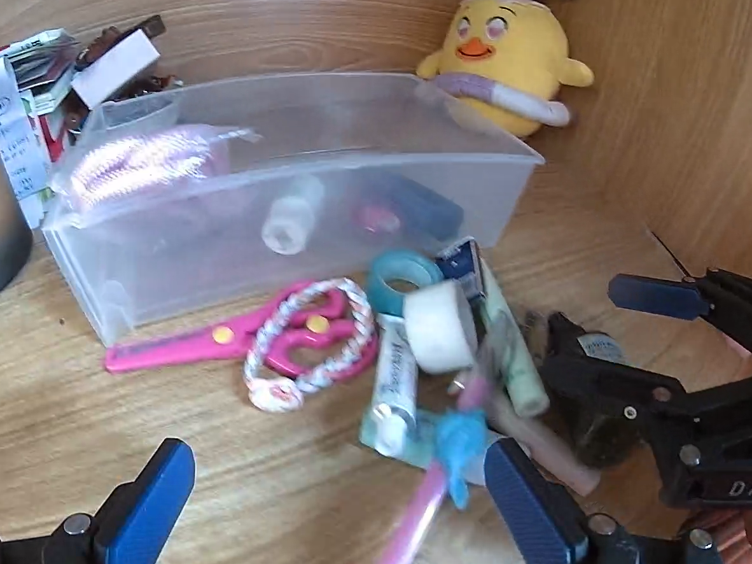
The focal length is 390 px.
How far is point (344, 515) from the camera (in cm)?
14.0
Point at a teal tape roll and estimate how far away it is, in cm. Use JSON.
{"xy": [398, 265], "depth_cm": 20.9}
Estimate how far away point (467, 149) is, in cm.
24.7
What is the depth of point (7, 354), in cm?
16.5
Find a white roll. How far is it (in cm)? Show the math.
Pixel: (437, 314)
Edge pixels: (429, 286), (450, 371)
Size in the image = √((450 − 429)² + (371 − 286)²) = 88 px
Real size ≈ 3.8 cm
Distance = focal length × real size ÷ size in the image = 390 × 3.8 ÷ 88 = 16.8 cm
